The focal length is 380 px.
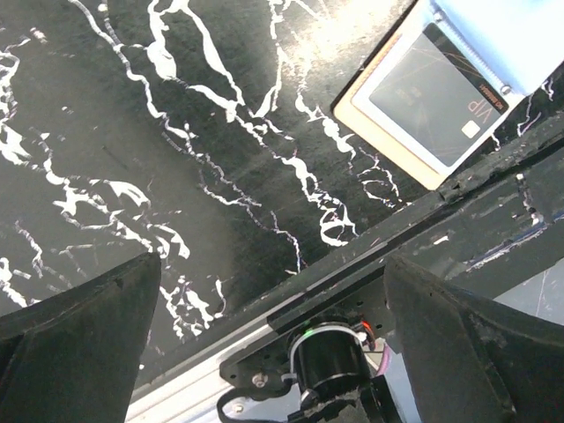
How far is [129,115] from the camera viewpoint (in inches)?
8.94

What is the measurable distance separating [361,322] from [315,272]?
0.081m

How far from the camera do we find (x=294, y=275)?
31.4cm

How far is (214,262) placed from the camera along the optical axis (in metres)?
0.294

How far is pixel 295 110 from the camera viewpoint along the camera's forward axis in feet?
0.794

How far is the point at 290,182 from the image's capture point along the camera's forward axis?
268mm

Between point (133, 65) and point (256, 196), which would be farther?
point (256, 196)

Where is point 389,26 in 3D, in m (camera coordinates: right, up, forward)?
(0.064, 0.109, 0.225)

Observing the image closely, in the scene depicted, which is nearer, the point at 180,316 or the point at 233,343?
the point at 180,316

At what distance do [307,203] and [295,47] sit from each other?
0.351ft

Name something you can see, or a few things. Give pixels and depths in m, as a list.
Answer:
- holder (403,150): 0.258 m

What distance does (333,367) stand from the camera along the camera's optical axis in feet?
0.968

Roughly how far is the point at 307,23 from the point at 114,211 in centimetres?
17.3

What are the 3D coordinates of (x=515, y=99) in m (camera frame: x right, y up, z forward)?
(0.155, 0.074, 0.253)

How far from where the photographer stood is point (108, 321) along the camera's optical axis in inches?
4.04

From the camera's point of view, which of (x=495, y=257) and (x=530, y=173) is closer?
(x=530, y=173)

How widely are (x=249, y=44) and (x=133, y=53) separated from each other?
65 millimetres

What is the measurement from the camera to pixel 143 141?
23.7cm
